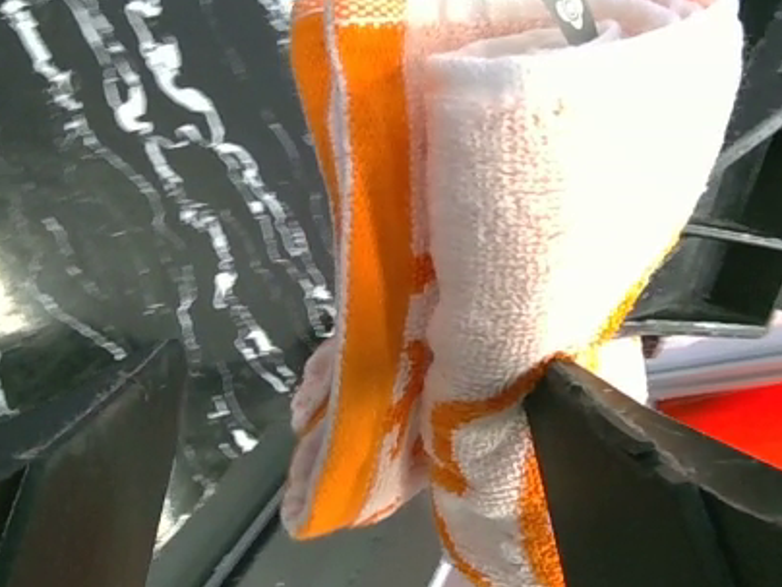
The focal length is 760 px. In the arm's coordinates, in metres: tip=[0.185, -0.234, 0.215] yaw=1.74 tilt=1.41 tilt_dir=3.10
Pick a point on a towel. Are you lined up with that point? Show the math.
Towel: pixel (513, 175)
Going straight down, the gripper lands at: (355, 358)
Error right in the picture ≈ -0.027 m (as if seen from straight overhead; perspective puts the point's pixel right of the landing spot)
Error up in the picture ≈ 0.011 m
Picture right, in the arm's axes = (cos(yaw), sin(yaw)) = (cos(1.74), sin(1.74)) = (-0.168, 0.986)
Picture up, in the arm's axes = (-sin(yaw), cos(yaw)) = (-0.986, -0.168)
Move = error right × picture right + error up × picture up = -0.027 × (-0.168, 0.986) + 0.011 × (-0.986, -0.168) = (-0.006, -0.028) m
Target = tip + move = (0.185, -0.234) + (-0.006, -0.028) = (0.179, -0.262) m
Length of the move = √((-0.006)² + (-0.028)²) = 0.029 m
Lined up (within 0.02 m)? 0.029 ≥ 0.02, so no
